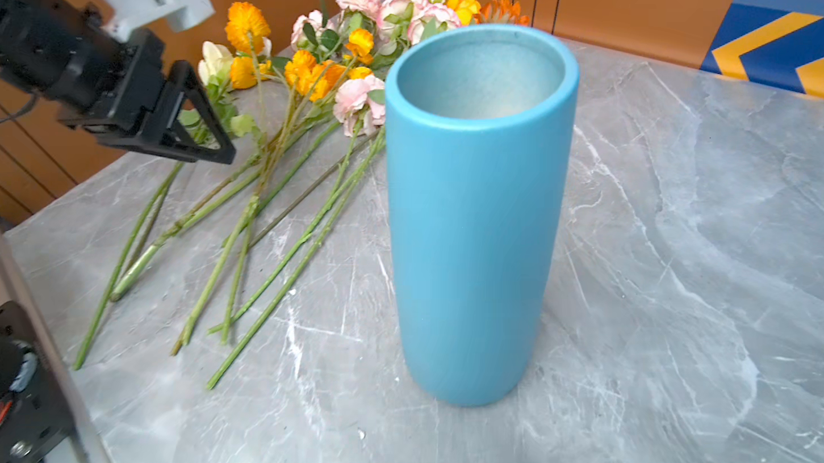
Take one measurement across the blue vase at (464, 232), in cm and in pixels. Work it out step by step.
Real span ≈ 21.4 cm
Opposite edges: (446, 400), (488, 24)
Apparent span = √((488 − 446)² + (400 − 24)²) = 378 px
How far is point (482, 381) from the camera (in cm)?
25.1
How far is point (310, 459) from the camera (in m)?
0.290
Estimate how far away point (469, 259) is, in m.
0.166
